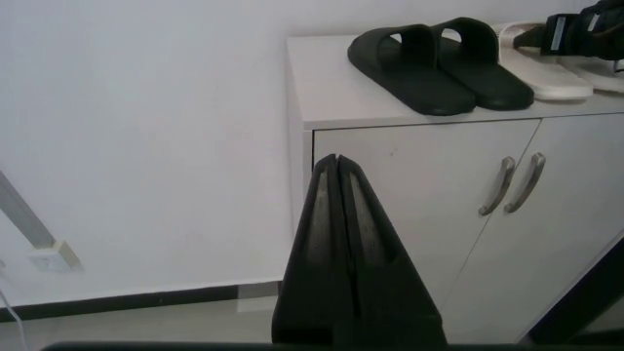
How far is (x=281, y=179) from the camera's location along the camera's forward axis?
1.664 feet

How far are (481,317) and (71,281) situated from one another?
0.710 metres

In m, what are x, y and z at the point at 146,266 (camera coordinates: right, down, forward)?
(-0.304, 0.166, 0.600)

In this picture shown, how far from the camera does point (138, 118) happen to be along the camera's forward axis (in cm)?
42.0

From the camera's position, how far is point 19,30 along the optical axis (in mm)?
346

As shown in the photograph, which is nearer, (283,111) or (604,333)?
(283,111)

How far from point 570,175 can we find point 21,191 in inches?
26.66

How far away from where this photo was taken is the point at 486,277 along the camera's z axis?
1.268ft

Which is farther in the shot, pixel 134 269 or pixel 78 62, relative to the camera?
pixel 134 269

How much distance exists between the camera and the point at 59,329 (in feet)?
2.097

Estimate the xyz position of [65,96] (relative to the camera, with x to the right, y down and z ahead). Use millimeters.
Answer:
(-297, -101, 391)

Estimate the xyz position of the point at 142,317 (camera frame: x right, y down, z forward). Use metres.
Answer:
(-0.342, 0.287, 0.658)

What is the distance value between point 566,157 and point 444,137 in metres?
0.127

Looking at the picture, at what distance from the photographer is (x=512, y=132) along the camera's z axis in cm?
24.2

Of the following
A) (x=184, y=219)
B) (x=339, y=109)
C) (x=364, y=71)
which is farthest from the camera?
(x=184, y=219)

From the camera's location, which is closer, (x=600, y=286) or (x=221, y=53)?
(x=221, y=53)

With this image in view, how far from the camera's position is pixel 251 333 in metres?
0.647

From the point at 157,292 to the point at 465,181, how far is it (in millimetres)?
623

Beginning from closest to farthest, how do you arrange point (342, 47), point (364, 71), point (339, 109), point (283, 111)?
point (339, 109), point (364, 71), point (342, 47), point (283, 111)

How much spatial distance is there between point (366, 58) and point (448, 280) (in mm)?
276

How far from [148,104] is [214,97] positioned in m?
0.083

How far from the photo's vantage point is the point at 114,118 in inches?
16.36

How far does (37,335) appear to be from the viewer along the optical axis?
2.066 ft
